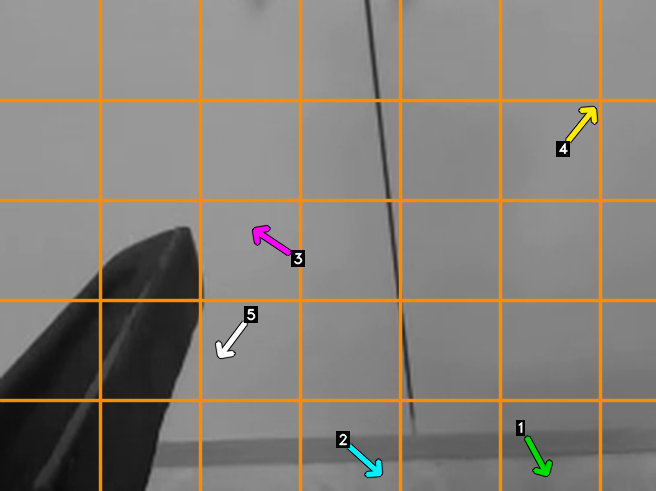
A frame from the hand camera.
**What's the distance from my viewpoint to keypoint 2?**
794 mm

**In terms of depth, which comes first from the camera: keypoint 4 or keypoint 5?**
Keypoint 4

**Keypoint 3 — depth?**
575 mm

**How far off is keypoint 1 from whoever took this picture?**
768 mm

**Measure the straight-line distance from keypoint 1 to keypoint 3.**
384 mm

